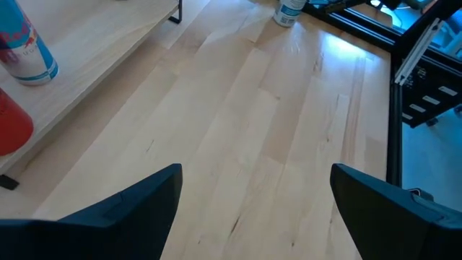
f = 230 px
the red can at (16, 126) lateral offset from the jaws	Left by 25 centimeters
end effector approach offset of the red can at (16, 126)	14 centimeters
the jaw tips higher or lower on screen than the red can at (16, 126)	Lower
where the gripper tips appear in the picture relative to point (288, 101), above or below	Below
